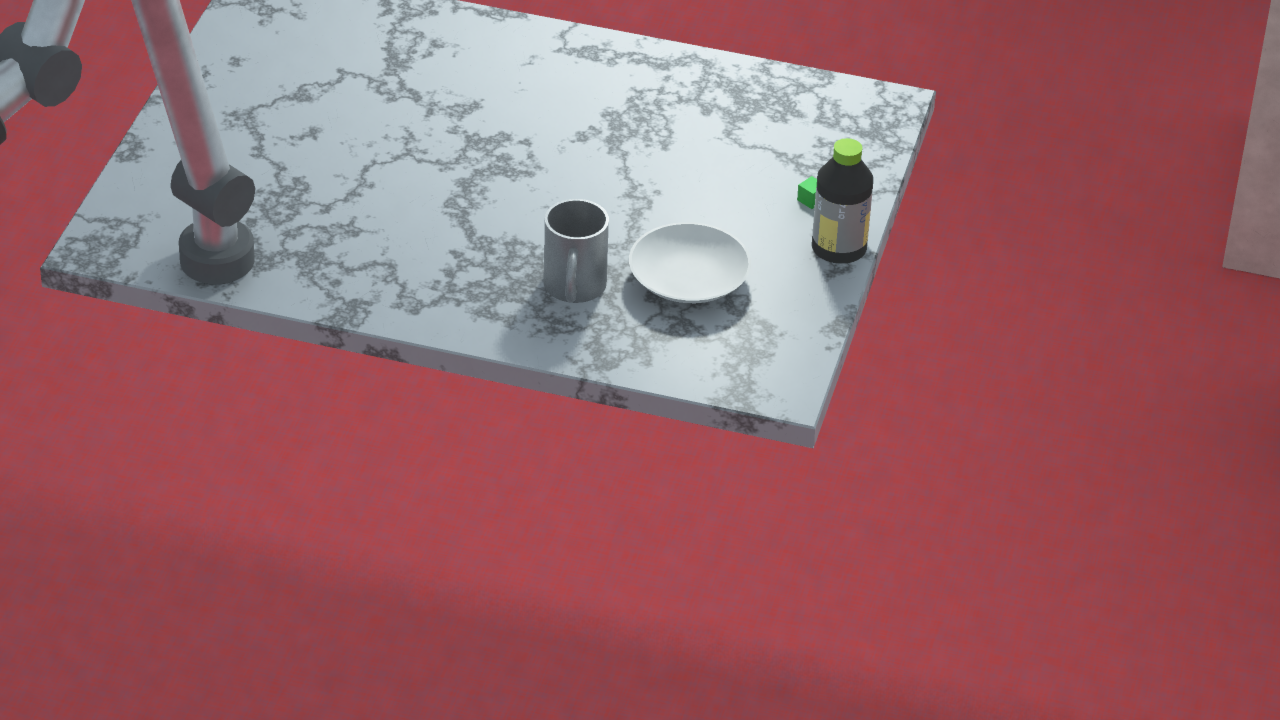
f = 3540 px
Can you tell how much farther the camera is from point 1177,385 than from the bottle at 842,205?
4.1ft
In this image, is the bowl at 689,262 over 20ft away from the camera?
no
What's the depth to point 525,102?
13.1ft
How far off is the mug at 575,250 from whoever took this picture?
12.0ft
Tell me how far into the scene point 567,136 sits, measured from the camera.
12.9ft
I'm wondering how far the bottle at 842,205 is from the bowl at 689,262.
0.6ft
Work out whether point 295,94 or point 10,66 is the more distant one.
point 295,94
